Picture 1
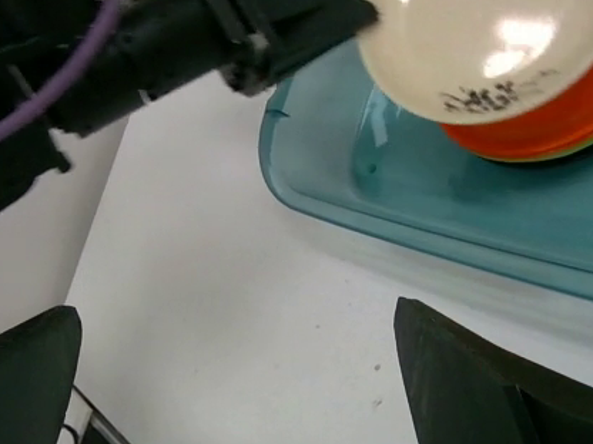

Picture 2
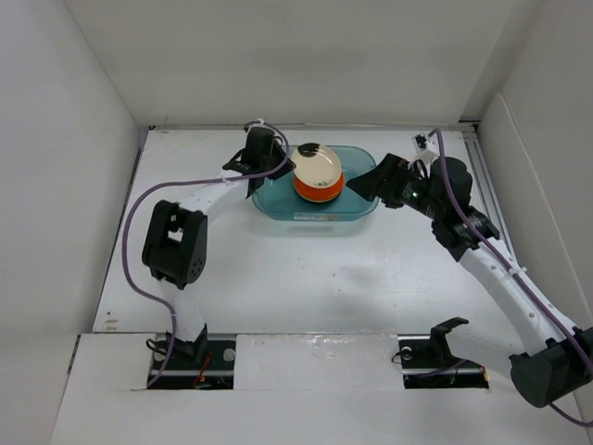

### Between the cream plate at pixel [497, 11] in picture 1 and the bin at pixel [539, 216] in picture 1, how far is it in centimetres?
14.1

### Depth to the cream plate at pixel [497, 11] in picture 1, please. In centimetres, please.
33.6

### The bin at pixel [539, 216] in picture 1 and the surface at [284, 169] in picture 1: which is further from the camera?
surface at [284, 169] in picture 1

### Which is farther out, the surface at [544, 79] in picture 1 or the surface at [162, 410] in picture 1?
surface at [162, 410] in picture 1

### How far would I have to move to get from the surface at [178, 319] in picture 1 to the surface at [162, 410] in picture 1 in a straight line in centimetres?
10.1

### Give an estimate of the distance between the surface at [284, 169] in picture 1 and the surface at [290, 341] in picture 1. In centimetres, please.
15.6

